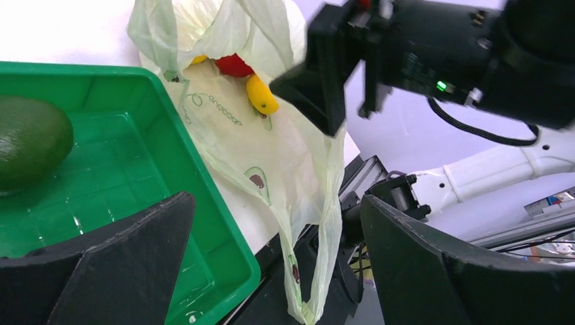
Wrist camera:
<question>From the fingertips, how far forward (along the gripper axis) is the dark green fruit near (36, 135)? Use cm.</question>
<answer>It's 6.1 cm.</answer>
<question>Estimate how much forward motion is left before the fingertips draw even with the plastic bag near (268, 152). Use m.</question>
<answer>Roughly 0.237 m.</answer>
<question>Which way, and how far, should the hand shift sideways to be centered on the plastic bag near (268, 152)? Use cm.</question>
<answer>Just about 2.5 cm left.</answer>
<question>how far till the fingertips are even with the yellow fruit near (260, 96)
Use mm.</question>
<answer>Approximately 302 mm.</answer>
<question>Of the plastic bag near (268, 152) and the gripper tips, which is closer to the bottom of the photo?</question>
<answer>The gripper tips are closer to the bottom edge than the plastic bag near (268, 152).</answer>
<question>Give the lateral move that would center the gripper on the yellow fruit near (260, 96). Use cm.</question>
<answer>Close to 3.9 cm left.</answer>
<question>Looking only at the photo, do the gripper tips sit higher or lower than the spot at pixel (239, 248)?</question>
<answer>In the photo, the gripper tips appear higher than the spot at pixel (239, 248).</answer>
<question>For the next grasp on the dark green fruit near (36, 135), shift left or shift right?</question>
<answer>Easy: left.</answer>
